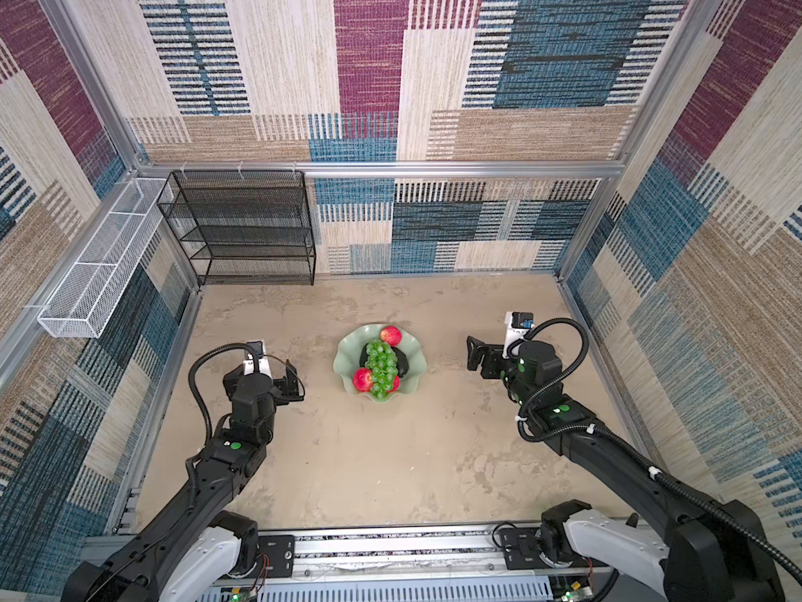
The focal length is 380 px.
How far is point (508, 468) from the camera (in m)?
0.86
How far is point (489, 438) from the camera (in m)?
0.90
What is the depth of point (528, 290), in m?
1.21
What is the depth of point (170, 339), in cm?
113.0
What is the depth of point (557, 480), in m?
0.84
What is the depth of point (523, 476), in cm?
84.5
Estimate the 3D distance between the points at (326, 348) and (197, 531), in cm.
60.1
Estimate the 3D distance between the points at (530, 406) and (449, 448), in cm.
29.6
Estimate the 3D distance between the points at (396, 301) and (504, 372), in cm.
50.0
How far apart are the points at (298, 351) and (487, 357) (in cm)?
52.4
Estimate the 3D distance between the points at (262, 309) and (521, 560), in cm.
89.0
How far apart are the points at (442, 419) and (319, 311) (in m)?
0.47
